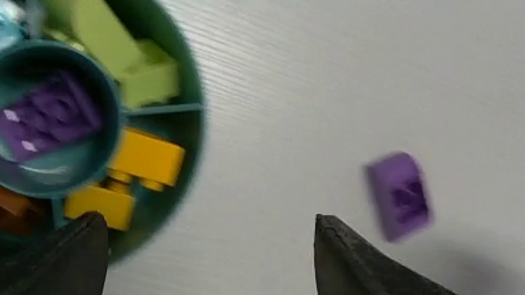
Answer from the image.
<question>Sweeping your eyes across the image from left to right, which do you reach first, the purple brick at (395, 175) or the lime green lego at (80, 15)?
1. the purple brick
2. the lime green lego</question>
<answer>2</answer>
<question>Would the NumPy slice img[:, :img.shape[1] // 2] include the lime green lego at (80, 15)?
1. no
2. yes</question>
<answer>2</answer>
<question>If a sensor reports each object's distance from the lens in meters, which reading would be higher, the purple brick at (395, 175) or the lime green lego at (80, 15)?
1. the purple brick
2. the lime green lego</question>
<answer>1</answer>
